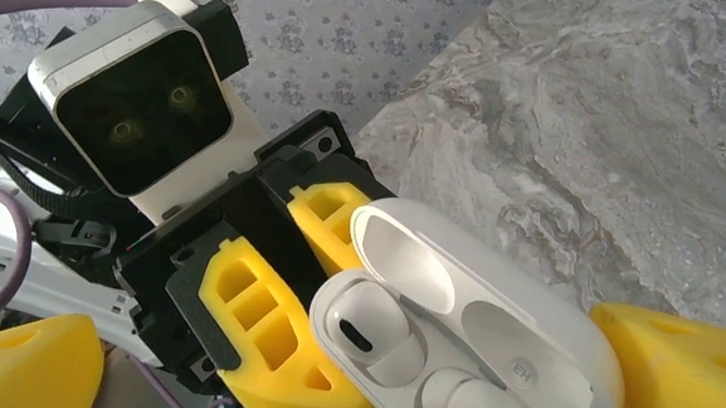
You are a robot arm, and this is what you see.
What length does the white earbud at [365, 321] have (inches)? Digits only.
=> 0.8
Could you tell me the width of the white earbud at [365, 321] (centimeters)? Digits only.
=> 1.4
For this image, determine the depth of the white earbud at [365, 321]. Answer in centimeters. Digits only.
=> 9.9
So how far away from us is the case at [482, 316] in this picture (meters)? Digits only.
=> 0.090
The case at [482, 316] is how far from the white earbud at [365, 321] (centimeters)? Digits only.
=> 2.3
